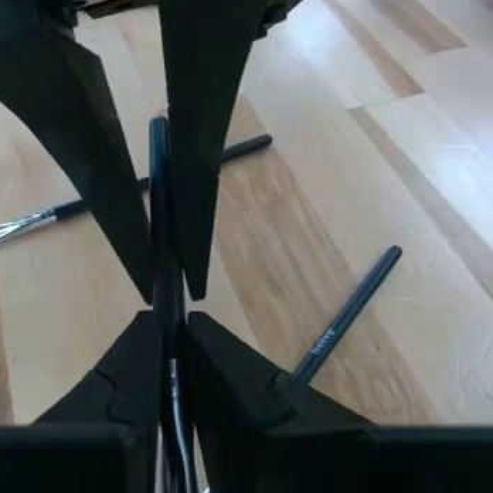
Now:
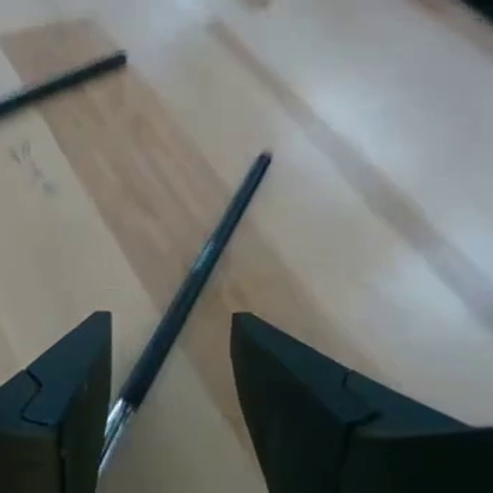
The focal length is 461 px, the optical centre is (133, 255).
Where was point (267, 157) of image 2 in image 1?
[396, 252]
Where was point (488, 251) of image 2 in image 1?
out of view
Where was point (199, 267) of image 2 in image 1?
[316, 351]
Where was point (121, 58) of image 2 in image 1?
[265, 143]
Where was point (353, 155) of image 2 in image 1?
[488, 258]
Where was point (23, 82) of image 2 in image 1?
hidden
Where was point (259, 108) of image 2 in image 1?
[394, 201]
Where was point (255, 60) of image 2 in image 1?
[395, 151]
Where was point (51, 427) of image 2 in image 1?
on the gripper
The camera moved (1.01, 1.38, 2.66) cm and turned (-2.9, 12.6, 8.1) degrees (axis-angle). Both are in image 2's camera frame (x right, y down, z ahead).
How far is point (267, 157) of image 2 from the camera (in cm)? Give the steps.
Match in image 1: (396, 252)
Lens distortion: small
Corrected for the turn = (396, 252) rotated by (2.9, -12.6, -8.1) degrees = (272, 203)
Parallax in y = 203 − 157 = 46 px
Pixels from centre = 203 − 255 = -52 px
Depth = (focal length × move down − pixels from centre × move ahead) / parallax = (461 × 1.38 − (-52) × 2.66) / 46 = (636.18 − (-138.32)) / 46 = 774.5 / 46 = 16.8 cm
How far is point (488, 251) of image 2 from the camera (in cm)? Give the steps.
Match in image 1: out of view, so can't triangulate
Depth by eye ≈ 16.1 cm
